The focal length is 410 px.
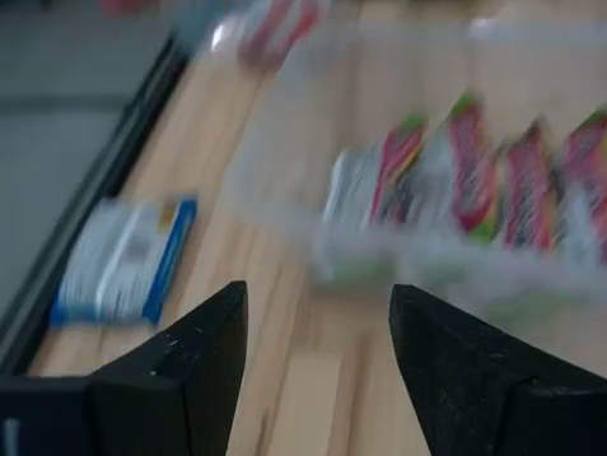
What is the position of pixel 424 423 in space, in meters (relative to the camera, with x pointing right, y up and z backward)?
(0.026, -0.041, -0.087)

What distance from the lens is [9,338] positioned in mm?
381

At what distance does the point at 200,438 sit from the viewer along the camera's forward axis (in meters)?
0.07

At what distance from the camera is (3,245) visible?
1.74m

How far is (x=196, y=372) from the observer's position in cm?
6.3

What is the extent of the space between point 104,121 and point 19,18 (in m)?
1.77

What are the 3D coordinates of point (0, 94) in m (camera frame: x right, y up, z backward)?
(-1.864, 0.819, -2.446)

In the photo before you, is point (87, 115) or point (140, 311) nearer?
point (140, 311)

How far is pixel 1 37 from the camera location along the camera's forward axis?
288.6cm

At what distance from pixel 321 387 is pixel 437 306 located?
25.4 cm

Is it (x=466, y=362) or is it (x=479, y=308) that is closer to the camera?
(x=466, y=362)

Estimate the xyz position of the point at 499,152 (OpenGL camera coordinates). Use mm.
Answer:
(138, 53, -295)

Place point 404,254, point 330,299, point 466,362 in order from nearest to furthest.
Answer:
1. point 466,362
2. point 404,254
3. point 330,299

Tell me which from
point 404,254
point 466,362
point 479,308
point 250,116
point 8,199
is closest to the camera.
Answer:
point 466,362

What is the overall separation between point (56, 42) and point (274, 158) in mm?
3104

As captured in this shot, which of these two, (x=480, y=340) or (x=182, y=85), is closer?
(x=480, y=340)

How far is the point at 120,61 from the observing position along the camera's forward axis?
93.20 inches

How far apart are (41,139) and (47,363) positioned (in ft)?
7.12

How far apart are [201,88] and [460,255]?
471 millimetres

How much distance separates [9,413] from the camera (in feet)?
0.11

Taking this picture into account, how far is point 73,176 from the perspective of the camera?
6.232 feet

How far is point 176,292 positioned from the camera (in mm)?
391

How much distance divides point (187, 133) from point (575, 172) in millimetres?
416
